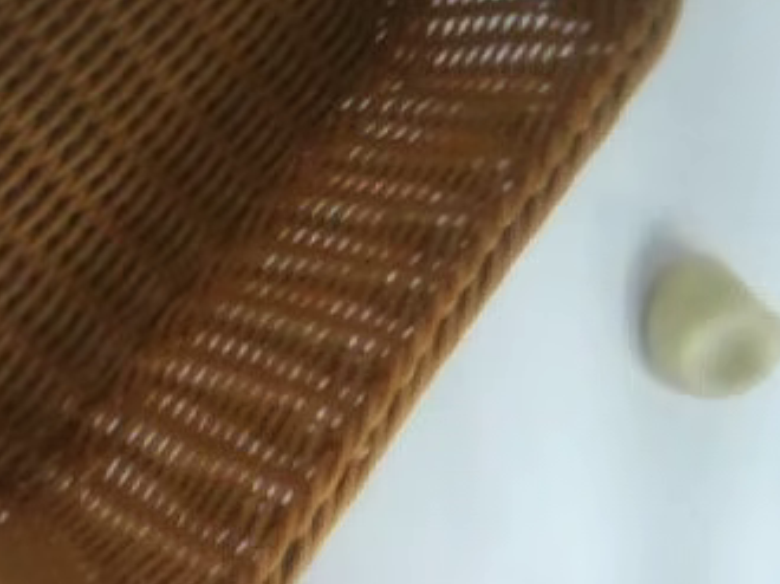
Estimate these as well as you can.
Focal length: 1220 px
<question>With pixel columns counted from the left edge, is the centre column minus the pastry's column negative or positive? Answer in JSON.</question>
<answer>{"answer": "negative"}</answer>
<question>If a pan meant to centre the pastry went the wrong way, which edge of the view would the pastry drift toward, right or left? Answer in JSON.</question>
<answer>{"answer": "right"}</answer>
